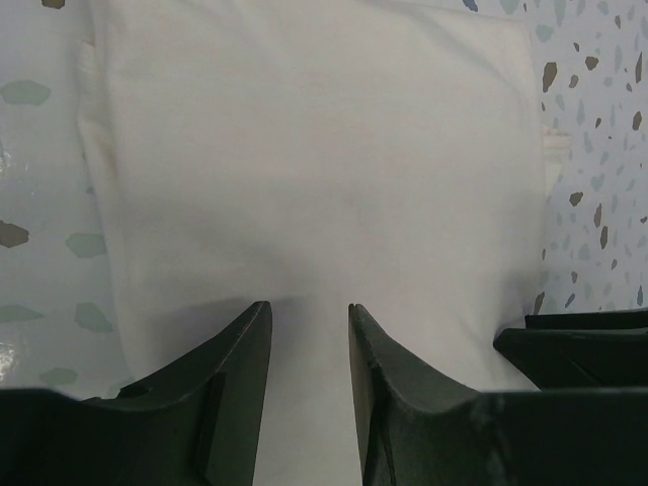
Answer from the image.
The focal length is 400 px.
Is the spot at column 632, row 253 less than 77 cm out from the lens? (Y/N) Y
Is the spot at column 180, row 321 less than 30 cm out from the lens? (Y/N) Y
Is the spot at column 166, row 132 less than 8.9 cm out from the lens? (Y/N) N
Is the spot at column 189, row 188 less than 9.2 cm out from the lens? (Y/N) N
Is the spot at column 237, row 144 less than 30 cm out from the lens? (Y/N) Y
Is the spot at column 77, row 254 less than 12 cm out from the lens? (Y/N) N
